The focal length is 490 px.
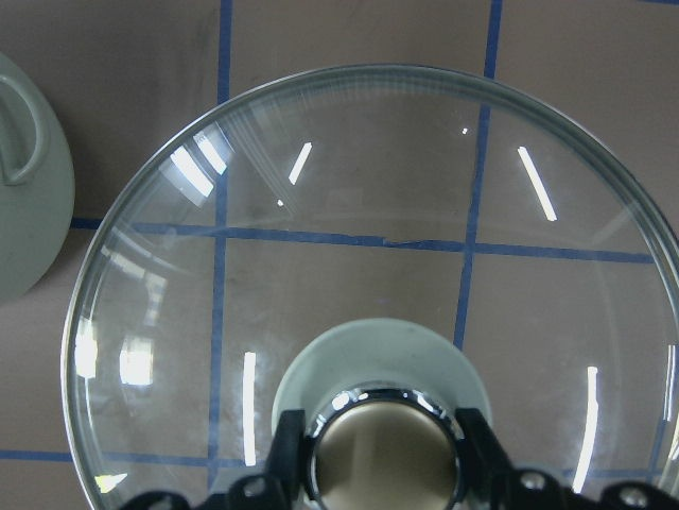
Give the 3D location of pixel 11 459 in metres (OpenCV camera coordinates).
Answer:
(-0.335, 0.208, 0.486)

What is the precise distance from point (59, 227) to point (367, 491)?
37.1cm

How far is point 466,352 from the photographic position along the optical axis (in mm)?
479

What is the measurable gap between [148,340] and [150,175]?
0.08 m

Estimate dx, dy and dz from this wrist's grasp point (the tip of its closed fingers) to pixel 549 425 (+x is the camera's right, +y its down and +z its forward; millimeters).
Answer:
(176, 100, 290)

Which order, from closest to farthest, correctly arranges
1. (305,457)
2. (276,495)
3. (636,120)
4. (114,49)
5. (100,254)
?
(276,495), (305,457), (100,254), (114,49), (636,120)

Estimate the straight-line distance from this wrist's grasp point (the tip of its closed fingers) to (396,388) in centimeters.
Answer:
3.2

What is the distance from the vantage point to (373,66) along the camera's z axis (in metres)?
0.18

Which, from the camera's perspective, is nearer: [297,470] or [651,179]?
[297,470]

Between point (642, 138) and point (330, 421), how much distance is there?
458mm

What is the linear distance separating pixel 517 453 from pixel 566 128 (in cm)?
36.8

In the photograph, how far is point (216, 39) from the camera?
425 millimetres

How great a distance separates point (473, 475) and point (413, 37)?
390mm

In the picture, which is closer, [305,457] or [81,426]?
[305,457]

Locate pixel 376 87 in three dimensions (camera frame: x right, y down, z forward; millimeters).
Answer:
(12, -64, 193)

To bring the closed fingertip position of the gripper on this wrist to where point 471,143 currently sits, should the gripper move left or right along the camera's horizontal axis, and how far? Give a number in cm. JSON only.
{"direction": "right", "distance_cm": 9.3}

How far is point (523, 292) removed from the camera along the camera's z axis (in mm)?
465

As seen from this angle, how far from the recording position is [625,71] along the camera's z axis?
1.465 ft

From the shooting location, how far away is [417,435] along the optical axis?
13.0cm

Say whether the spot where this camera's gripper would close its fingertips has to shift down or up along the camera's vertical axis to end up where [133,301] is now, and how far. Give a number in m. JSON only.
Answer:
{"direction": "up", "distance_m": 0.039}

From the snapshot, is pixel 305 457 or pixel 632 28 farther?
pixel 632 28

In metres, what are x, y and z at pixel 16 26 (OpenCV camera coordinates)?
(-0.282, -0.193, 0.415)

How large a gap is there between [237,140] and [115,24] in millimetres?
303

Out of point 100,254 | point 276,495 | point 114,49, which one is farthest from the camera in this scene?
point 114,49

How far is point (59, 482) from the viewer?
49.3 centimetres

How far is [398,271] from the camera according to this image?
46.4cm

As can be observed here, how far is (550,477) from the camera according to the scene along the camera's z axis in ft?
0.36
